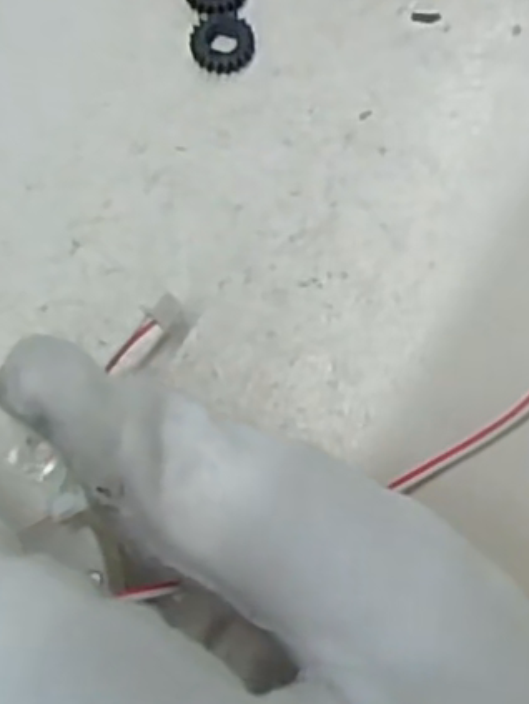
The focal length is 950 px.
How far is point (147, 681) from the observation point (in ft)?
0.269

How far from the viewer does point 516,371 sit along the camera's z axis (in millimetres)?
144

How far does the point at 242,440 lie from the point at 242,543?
1.4cm

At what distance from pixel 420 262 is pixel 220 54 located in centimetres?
5.0

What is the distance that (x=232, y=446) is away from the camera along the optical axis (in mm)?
113

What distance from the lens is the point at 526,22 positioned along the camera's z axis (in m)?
0.163

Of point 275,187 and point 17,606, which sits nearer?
point 17,606

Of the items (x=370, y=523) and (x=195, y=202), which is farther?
(x=195, y=202)

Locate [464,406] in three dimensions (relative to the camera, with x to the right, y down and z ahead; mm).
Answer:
(30, 8, 142)

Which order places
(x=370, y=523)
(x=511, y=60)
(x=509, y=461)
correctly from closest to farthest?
(x=370, y=523)
(x=509, y=461)
(x=511, y=60)

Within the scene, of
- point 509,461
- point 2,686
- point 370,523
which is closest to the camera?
point 2,686

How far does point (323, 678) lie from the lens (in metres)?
0.098

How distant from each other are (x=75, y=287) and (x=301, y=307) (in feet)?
0.120

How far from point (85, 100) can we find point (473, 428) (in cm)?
8.5

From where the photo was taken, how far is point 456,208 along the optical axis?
152 millimetres

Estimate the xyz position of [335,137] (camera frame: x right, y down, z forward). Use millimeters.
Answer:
(12, -35, 160)

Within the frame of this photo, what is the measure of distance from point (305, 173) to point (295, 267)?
0.055 feet

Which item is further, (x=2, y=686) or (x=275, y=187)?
(x=275, y=187)

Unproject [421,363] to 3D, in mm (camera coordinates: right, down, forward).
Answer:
(24, 2, 145)

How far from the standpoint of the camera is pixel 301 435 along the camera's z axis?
14.2 centimetres

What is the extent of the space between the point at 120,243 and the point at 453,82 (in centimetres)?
6.1

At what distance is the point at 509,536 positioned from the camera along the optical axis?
0.445ft

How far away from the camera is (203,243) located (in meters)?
0.156
